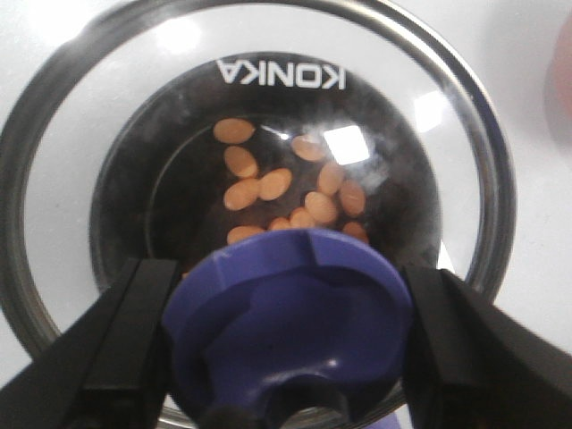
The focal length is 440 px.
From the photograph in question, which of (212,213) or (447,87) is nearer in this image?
(447,87)

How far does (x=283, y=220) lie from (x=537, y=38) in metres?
0.239

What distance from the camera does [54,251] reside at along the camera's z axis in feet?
0.931

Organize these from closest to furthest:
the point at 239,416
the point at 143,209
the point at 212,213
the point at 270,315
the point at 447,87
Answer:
the point at 239,416 → the point at 270,315 → the point at 447,87 → the point at 143,209 → the point at 212,213

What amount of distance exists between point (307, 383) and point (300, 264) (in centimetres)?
2.7

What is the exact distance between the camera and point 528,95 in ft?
1.084

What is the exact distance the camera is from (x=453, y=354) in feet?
0.267

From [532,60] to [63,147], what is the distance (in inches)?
13.39

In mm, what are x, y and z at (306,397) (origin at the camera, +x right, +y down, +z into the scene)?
(4, 40, 87)

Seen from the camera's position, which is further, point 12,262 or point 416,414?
point 12,262

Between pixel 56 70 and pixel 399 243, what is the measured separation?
17.3 cm

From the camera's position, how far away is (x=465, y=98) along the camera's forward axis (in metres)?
0.186

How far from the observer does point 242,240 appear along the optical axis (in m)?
0.081

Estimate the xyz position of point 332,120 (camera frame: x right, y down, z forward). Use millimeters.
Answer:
(24, -40, 234)

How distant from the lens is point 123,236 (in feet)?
0.730

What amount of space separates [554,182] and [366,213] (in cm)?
17.8

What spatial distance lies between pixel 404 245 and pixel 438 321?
14.4 centimetres

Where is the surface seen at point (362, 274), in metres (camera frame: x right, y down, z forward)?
(0.015, 0.016, 0.086)

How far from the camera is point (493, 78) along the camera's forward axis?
1.074 ft

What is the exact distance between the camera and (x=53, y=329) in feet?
0.518

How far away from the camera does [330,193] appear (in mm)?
270

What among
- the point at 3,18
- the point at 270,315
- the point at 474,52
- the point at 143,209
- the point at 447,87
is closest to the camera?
the point at 270,315

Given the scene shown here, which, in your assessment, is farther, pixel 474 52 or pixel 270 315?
pixel 474 52
